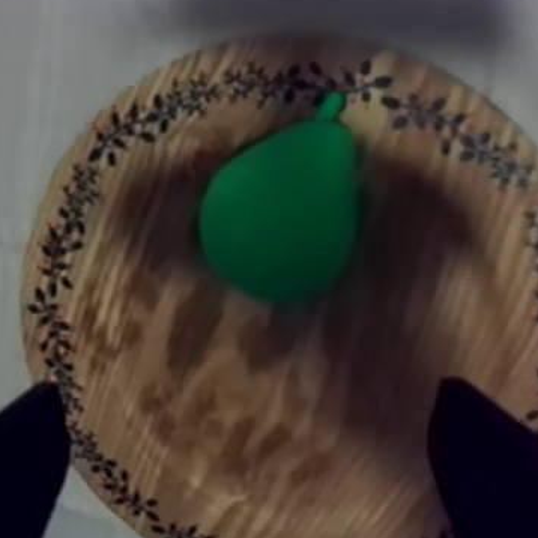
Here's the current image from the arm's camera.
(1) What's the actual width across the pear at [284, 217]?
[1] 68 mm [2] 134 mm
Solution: [1]
